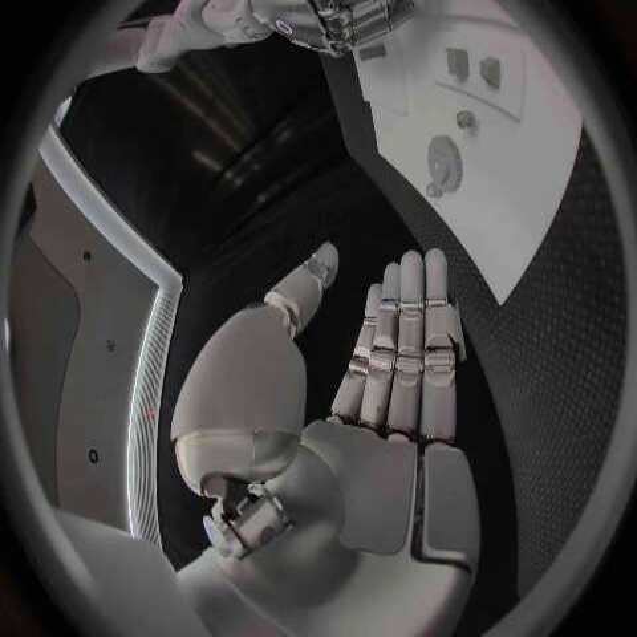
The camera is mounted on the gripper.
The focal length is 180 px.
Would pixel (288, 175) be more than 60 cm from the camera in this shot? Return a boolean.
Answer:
True
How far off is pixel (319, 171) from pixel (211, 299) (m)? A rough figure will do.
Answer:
1.07 m or so.
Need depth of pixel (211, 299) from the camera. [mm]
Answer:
I'd estimate 1164 mm.
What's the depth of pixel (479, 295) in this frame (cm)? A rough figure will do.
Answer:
I'd say 20 cm.
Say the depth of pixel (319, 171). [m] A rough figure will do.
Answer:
About 1.14 m.
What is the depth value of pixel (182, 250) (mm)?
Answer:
It's 1322 mm away.
